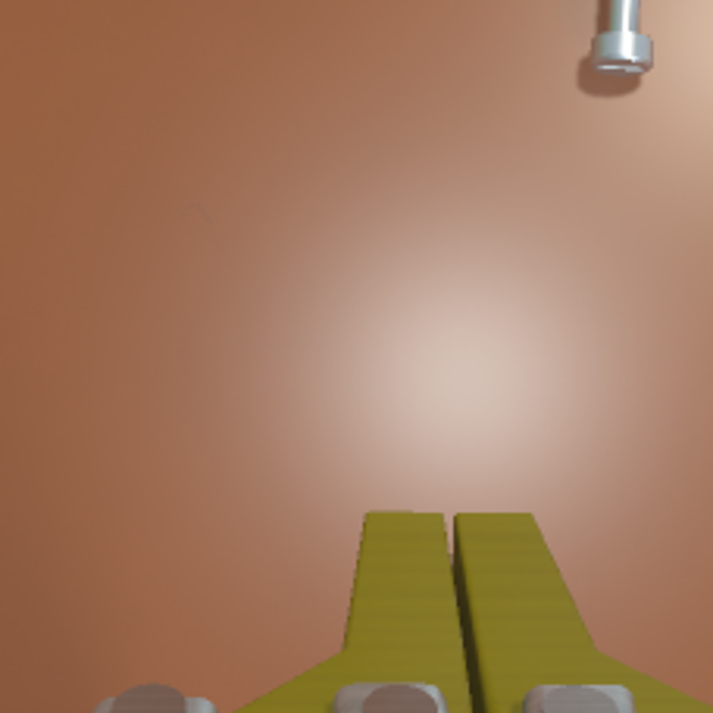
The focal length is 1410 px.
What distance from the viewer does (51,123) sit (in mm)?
262

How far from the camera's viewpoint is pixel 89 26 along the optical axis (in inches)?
10.39

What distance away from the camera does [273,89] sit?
0.261 m

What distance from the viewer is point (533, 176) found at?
0.257 meters

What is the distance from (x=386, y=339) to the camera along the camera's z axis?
0.838ft

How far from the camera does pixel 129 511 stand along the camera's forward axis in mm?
254
